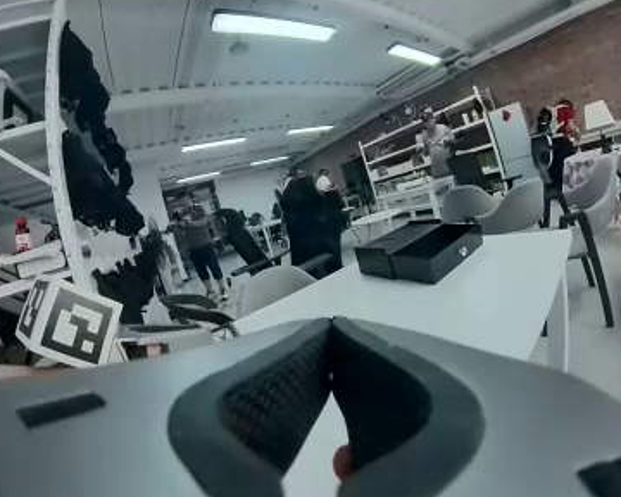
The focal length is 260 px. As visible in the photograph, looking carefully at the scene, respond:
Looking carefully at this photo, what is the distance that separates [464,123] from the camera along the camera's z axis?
352.9cm

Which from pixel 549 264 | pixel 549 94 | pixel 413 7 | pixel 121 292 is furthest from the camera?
pixel 549 94

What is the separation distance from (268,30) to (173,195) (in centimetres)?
357.7

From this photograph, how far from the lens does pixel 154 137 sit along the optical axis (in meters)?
3.876

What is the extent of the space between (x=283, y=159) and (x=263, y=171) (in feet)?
1.660

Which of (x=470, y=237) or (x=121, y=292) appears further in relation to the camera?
(x=121, y=292)

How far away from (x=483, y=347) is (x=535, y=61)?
192.21 inches

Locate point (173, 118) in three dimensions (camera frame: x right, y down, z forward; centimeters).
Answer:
(-214.5, -189.1, 341.8)

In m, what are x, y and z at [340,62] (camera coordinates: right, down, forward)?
(0.419, -2.723, 3.201)

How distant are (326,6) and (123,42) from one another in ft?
6.255

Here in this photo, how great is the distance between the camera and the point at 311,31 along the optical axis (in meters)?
1.835

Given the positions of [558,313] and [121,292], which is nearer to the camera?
[558,313]

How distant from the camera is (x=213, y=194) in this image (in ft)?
15.320

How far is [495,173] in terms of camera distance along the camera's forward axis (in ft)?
11.196

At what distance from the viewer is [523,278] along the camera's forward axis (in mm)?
394

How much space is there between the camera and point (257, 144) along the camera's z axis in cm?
481.1

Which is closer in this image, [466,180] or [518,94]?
[466,180]

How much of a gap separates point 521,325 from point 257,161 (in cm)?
511.2

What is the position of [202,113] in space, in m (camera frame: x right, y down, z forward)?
(-1.735, -2.043, 3.566)

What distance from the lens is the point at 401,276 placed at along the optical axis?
1.988 feet

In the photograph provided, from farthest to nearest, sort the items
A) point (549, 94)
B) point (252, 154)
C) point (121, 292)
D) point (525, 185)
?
point (252, 154), point (549, 94), point (525, 185), point (121, 292)

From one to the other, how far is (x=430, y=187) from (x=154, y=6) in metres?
3.027

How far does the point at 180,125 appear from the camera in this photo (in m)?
3.749
